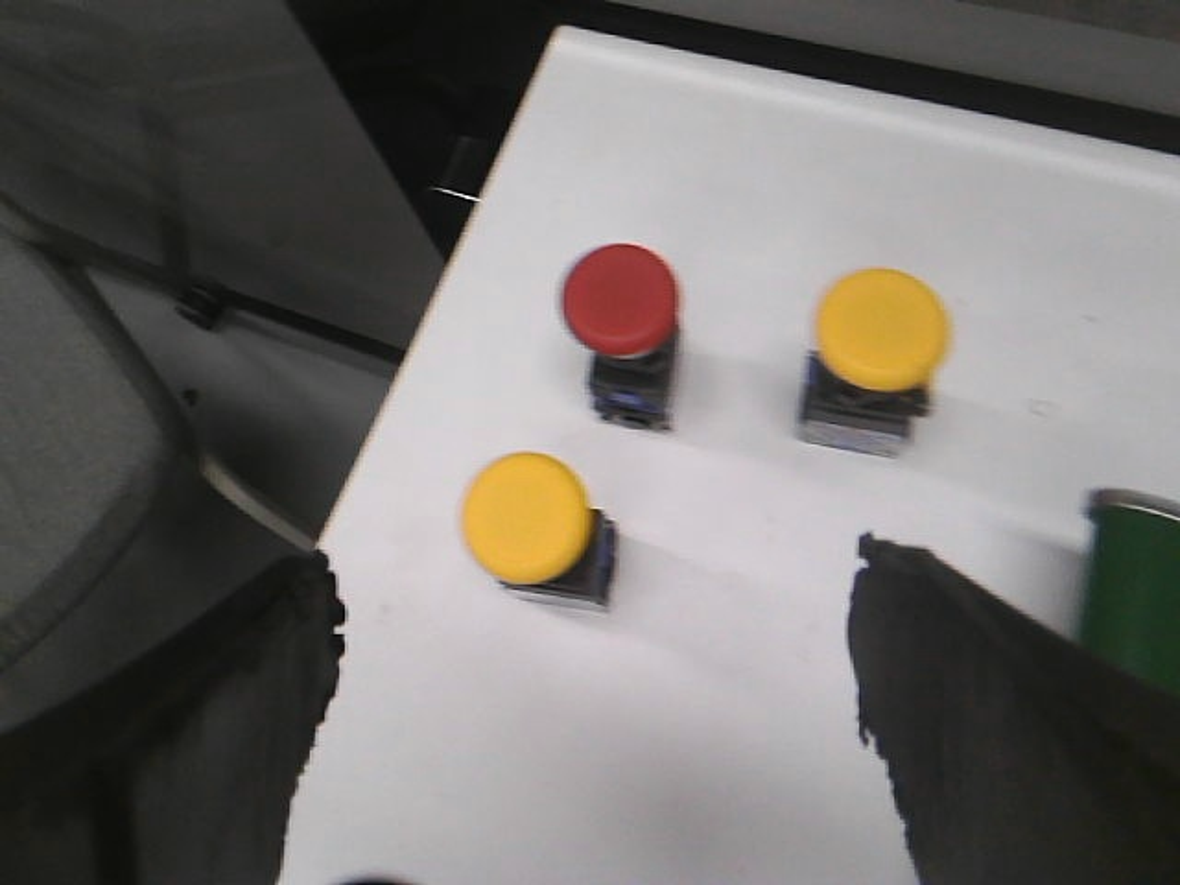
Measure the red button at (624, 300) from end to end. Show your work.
Actual size ≈ 3.5 cm
Edges: (563, 300), (677, 300)
Size in the image = 677 - 563 = 114 px
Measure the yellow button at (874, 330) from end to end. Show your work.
Actual size ≈ 3.6 cm
Edges: (817, 330), (948, 330)
Size in the image = 948 - 817 = 131 px
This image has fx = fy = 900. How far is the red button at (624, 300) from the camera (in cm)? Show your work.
Distance = focal length * actual size / size in the image = 900 * 3.5 / 114 = 27.6 cm
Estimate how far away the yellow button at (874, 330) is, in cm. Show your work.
Distance = focal length * actual size / size in the image = 900 * 3.6 / 131 = 24.7 cm
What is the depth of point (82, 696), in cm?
7.8
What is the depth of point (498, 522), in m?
0.256
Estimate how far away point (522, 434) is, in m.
0.347
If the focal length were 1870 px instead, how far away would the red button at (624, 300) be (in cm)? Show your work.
Distance = focal length * actual size / size in the image = 1870 * 3.5 / 114 = 57.4 cm
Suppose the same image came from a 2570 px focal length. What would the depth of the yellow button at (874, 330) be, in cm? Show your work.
Distance = focal length * actual size / size in the image = 2570 * 3.6 / 131 = 70.6 cm
